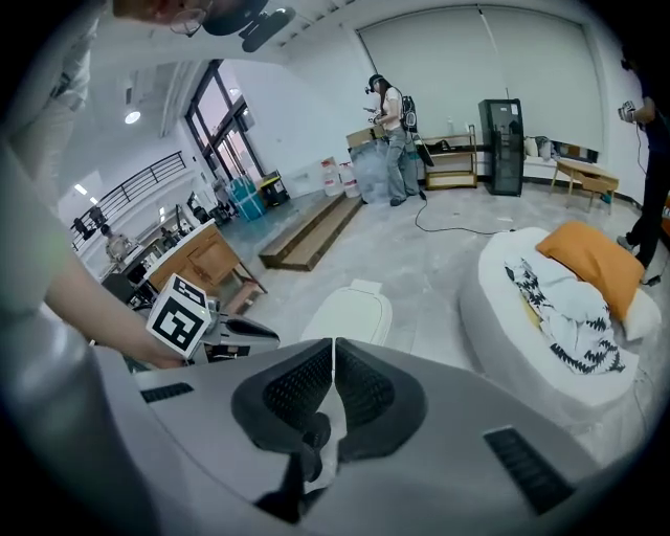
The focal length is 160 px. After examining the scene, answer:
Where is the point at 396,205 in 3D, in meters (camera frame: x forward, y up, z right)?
(1.805, 0.710, 0.747)

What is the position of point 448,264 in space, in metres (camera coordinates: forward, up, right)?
(0.892, -0.005, 0.729)

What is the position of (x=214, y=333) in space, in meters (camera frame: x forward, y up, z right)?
(0.182, -0.099, -0.172)

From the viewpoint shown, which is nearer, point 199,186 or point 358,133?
point 358,133

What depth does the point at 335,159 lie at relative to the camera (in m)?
2.40

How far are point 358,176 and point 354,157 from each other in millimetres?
254

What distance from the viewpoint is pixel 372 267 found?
1.14 m

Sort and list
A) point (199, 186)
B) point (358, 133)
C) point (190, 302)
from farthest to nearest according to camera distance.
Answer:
point (199, 186)
point (358, 133)
point (190, 302)

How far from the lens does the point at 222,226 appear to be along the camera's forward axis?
4873 mm

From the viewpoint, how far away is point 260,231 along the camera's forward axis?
2.08 meters

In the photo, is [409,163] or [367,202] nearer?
[409,163]

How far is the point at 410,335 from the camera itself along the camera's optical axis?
677 mm

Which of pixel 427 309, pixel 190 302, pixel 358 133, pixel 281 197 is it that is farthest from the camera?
pixel 281 197

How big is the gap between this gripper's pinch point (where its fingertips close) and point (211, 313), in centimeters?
20.7

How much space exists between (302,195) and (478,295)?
10.551 feet

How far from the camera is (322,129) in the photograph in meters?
2.11

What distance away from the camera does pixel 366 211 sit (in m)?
1.95

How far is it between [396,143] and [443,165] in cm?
87.6

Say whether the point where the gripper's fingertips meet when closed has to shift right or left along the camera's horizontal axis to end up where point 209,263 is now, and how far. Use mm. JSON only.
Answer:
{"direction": "left", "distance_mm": 870}

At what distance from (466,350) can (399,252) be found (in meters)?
0.79

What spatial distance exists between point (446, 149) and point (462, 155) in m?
0.30

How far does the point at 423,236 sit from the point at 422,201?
2.490 ft

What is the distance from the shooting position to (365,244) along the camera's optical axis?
4.574 ft

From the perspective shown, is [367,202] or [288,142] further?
[288,142]

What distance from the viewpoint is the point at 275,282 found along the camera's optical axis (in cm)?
145.2

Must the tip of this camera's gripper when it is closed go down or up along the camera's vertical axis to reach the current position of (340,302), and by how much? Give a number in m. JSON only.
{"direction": "down", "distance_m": 0.066}

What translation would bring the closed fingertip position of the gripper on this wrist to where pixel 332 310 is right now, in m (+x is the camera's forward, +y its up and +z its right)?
(0.360, -0.089, -0.002)
